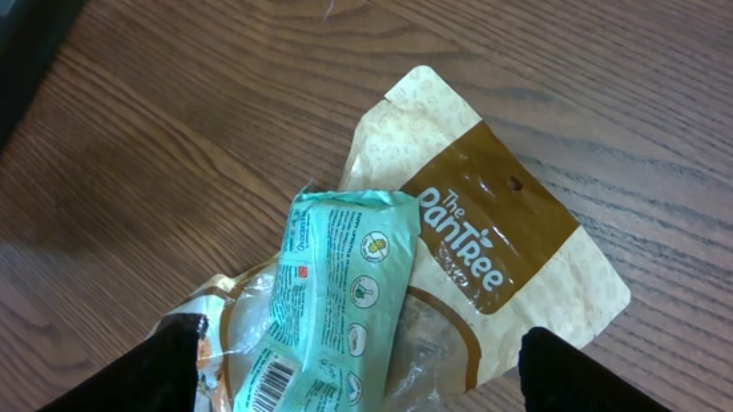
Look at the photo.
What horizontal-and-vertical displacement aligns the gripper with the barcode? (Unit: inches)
left 1.7, then down 3.5
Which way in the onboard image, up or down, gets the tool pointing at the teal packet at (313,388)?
down
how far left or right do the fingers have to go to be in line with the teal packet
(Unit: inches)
left 1.0
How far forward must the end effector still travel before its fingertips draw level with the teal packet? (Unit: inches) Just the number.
2.3
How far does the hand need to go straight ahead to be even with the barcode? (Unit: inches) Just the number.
2.8
